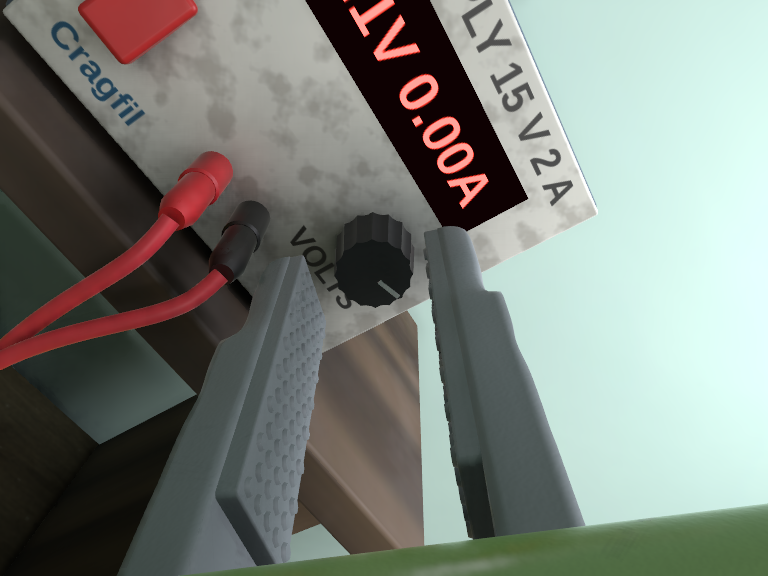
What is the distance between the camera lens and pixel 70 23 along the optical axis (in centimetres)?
11.9

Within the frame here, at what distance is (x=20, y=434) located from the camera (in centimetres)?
35.3

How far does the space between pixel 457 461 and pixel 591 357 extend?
1.117 feet

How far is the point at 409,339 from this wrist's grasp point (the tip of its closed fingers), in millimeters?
165

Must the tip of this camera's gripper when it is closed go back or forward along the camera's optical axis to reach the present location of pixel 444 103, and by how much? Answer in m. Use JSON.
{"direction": "back", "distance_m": 0.018}

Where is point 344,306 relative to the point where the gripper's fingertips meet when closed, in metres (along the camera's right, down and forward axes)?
(-0.009, 0.015, 0.014)

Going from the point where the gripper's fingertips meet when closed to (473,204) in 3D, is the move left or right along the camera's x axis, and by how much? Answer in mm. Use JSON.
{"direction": "right", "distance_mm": 28}

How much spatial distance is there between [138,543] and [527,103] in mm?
121

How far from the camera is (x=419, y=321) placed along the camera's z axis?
1.210 ft

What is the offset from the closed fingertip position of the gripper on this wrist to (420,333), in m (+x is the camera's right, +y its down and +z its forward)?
(0.029, 0.042, 0.228)

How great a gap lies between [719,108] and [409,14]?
0.259m

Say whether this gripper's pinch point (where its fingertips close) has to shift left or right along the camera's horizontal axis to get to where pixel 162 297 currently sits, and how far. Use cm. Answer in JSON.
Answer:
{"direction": "left", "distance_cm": 5.5}

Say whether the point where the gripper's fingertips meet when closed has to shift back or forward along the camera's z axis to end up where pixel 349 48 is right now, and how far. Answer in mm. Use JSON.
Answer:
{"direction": "back", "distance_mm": 24}

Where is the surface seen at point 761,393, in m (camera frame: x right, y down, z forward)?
(0.281, 0.079, 0.386)

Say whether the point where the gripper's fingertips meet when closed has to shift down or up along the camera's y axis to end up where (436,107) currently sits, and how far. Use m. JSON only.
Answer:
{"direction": "up", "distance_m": 0.035}

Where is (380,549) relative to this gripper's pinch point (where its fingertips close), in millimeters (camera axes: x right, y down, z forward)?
(2, 100, 33)

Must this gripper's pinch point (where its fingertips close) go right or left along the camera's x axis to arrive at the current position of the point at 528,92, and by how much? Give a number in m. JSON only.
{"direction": "right", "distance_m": 0.038}

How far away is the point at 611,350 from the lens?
1.226ft

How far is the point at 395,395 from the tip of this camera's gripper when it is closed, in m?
0.114

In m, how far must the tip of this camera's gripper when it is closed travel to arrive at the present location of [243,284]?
0.041
